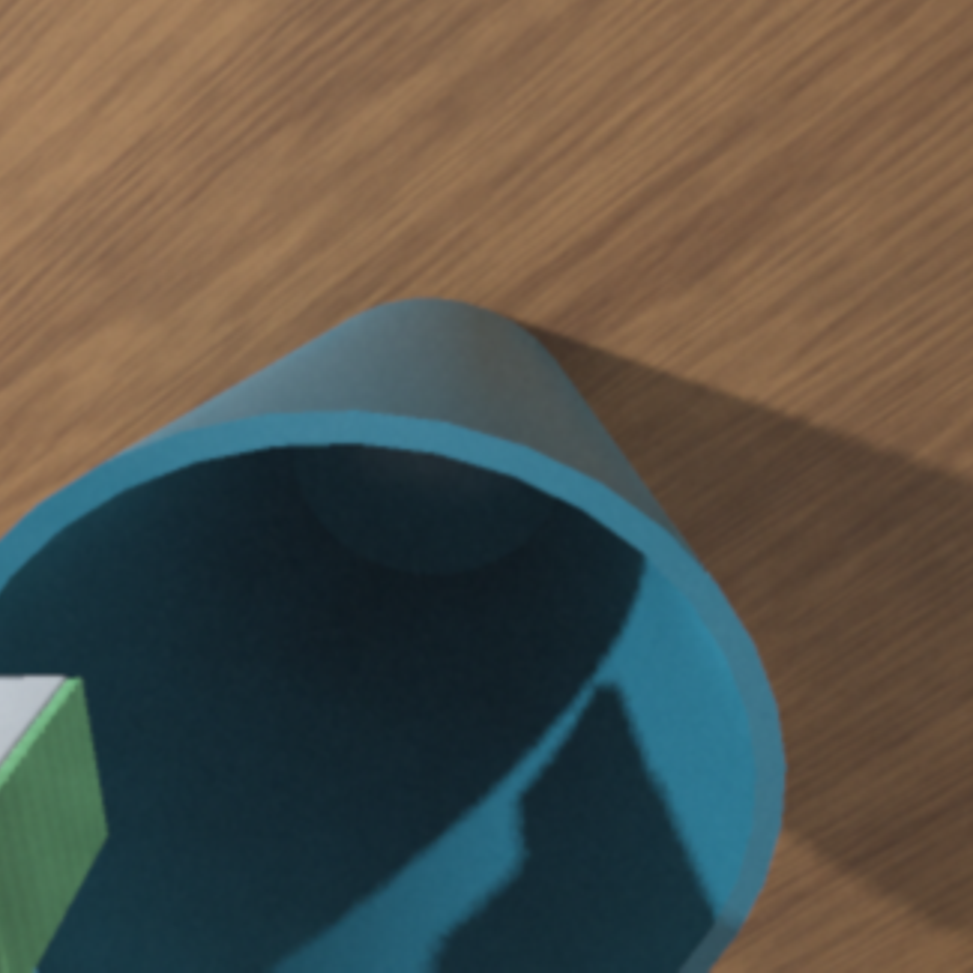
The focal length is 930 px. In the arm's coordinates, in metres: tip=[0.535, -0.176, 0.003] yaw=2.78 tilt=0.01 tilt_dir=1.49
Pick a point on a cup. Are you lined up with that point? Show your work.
Cup: at (387, 678)
Going straight down, the gripper lands at: (559, 419)
Error right in the picture ≈ -0.031 m
Error up in the picture ≈ -0.039 m
Picture right, in the arm's axes = (cos(yaw), sin(yaw)) = (cos(2.78), sin(2.78)) = (-0.935, 0.354)
Picture up, in the arm's axes = (-sin(yaw), cos(yaw)) = (-0.354, -0.935)
Move = error right × picture right + error up × picture up = -0.031 × (-0.935, 0.354) + (-0.039) × (-0.354, -0.935) = (0.043, 0.025) m
New position = tip + move = (0.535, -0.176) + (0.043, 0.025) = (0.578, -0.151) m
Length of the move = √(0.043² + 0.025²) = 0.050 m
Lined up (within 0.02 m)? 0.050 ≥ 0.02, so no
